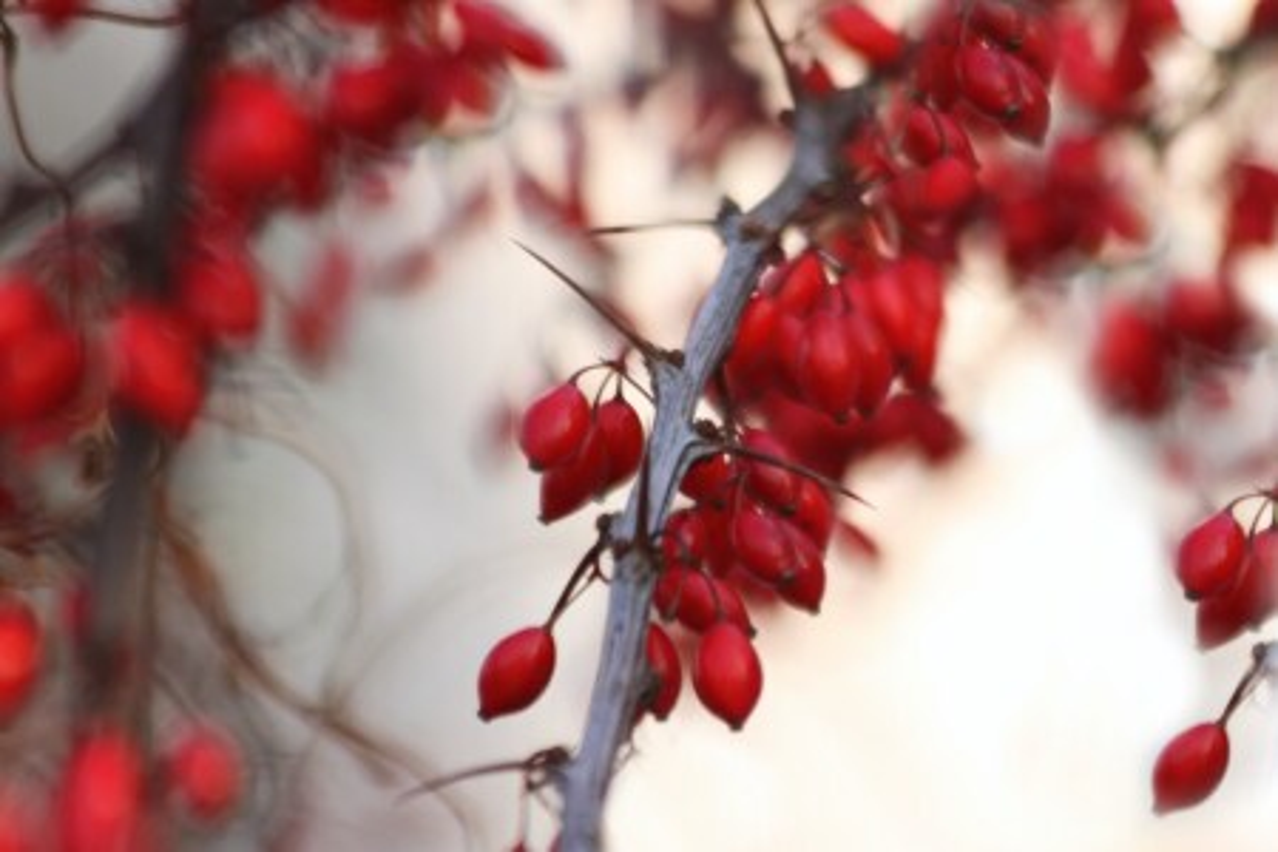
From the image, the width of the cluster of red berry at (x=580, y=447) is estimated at twelve millimetres.
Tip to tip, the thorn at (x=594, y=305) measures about fourteen millimetres.
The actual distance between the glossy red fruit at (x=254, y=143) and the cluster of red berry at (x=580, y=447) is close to thirty-eight millimetres.
